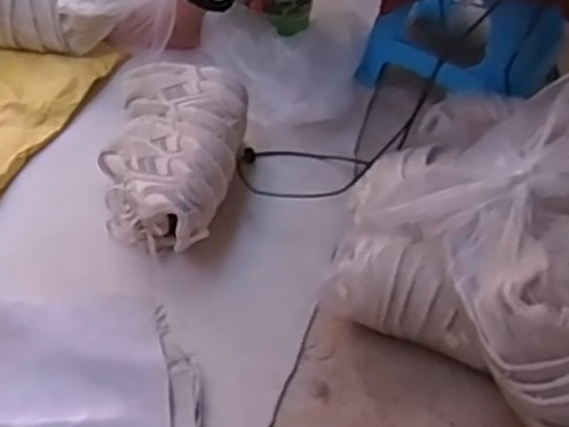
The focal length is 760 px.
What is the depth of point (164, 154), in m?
1.113
